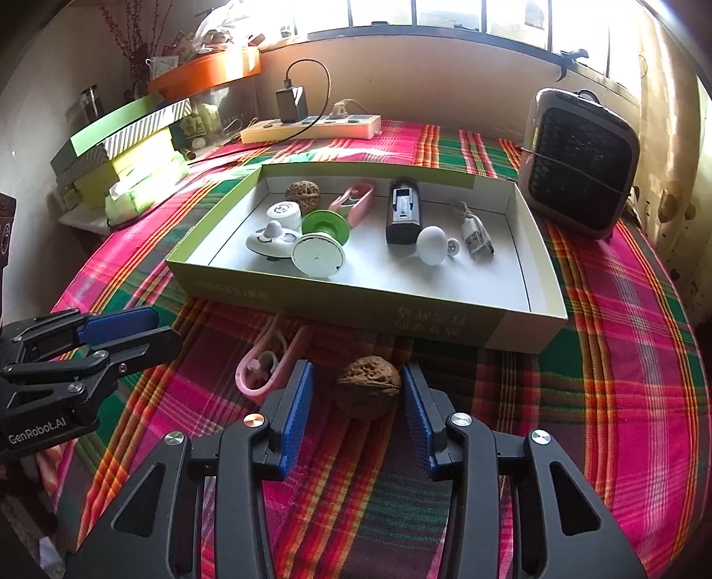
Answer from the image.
the surface at (513, 285) further than 77 millimeters from cam
Yes
how far apart the pink clip at (356, 201) and the white round cap at (285, 213)
Tell me briefly.
Around 59 millimeters.
How far is the white round cap at (285, 213) from me, looking through this camera? Tell me briefly.
201 millimeters, roughly.
Please report the distance between the lens and the walnut at (304, 192). Answer in a sentence.
It's roughly 215 millimeters from the lens.
At what distance from the camera does the pink clip at (356, 201) appear? Tell me briefly.
About 215 millimeters from the camera.
Quick sanity check: the knob at (269, 241) more than 400 millimeters out from the camera?
No
Ranking the surface at (256, 130) and the green-and-white spool at (321, 247) by distance from the camera, which comes out farther? Answer in a sentence.
The surface at (256, 130), it's more distant.
Looking at this photo, is the surface at (526, 201) farther from the camera than the surface at (134, 187)?
No
